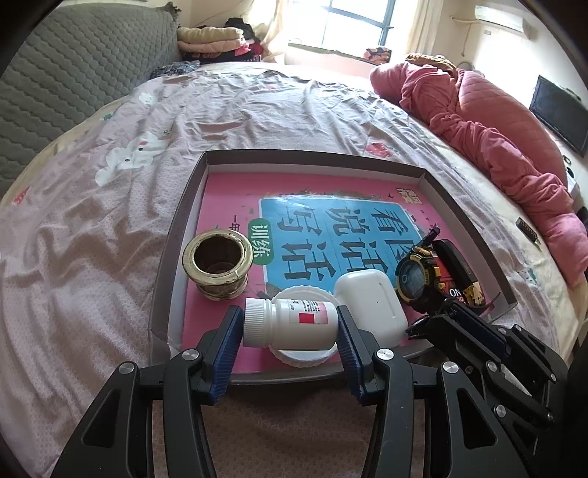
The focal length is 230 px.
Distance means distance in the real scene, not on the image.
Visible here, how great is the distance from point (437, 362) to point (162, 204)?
28.7 centimetres

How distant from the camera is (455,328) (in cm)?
9.5

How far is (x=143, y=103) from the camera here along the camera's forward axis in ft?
1.329

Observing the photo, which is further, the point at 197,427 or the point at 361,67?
the point at 361,67

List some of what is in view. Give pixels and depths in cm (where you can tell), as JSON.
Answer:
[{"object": "grey padded headboard", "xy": [74, 66]}, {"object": "dark screen", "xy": [560, 114]}, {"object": "big bed", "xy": [110, 228], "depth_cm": 17.2}, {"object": "white pill bottle", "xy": [290, 324], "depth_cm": 10.1}, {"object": "white lid", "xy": [301, 355], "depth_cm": 11.3}, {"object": "flat tray", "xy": [176, 235], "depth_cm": 15.2}]

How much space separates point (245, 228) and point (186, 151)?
0.606ft

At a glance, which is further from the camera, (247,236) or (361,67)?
(361,67)

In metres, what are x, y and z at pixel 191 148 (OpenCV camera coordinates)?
(-0.146, -0.153, 0.288)

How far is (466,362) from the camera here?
0.080 meters

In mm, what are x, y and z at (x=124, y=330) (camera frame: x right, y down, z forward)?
(-116, 55, 121)

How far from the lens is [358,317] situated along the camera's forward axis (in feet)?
0.426

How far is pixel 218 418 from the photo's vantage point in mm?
100

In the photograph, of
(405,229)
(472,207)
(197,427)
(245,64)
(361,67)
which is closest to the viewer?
(197,427)

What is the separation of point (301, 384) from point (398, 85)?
1.076 m

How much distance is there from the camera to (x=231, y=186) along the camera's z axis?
228 mm

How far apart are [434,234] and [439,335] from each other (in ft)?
0.407

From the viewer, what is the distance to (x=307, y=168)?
25.8cm

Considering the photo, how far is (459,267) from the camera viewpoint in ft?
0.555
